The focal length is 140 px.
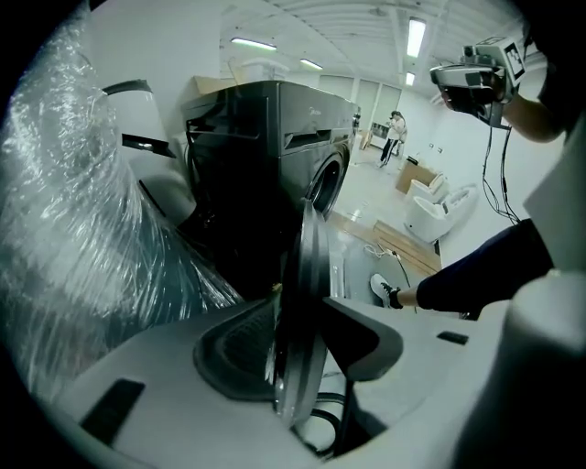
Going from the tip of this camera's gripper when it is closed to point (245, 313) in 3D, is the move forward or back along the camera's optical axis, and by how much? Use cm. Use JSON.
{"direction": "back", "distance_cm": 4.2}

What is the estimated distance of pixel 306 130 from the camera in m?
0.255

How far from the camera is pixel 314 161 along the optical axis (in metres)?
0.349

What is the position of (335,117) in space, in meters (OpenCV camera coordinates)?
(0.110, -0.311, 0.305)

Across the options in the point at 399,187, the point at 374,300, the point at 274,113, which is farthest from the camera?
the point at 399,187

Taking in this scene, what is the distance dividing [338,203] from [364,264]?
110.1 cm

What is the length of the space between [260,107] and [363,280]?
99.0 centimetres

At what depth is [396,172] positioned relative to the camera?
10.306 feet

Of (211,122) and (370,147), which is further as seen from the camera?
(370,147)

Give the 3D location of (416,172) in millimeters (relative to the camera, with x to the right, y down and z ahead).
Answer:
(2346, -1149, 2048)

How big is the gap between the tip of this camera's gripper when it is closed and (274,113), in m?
0.271

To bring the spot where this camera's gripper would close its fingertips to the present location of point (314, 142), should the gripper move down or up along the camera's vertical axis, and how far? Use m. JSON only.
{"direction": "up", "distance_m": 0.270}

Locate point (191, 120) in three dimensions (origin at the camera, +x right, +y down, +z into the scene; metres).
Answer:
(-0.353, -0.382, 0.328)

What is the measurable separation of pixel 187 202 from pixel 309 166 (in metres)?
0.773

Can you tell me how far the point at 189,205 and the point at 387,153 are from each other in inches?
174.33

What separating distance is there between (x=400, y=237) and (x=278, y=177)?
171.9 centimetres

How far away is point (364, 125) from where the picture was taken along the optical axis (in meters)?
4.150

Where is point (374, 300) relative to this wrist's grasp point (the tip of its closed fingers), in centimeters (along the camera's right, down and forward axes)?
(49.1, 37.9, 63.1)

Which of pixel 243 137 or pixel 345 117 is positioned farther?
pixel 345 117

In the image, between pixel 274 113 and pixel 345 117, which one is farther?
pixel 345 117

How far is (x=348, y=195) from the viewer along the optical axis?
2.001 metres

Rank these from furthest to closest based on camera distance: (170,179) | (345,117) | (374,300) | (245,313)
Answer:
(374,300) > (170,179) > (345,117) > (245,313)

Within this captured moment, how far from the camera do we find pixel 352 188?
7.122 feet

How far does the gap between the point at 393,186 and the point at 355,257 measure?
2535 mm

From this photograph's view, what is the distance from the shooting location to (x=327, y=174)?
2.240ft

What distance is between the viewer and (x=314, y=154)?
32.8 cm

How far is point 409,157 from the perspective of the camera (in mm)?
2070
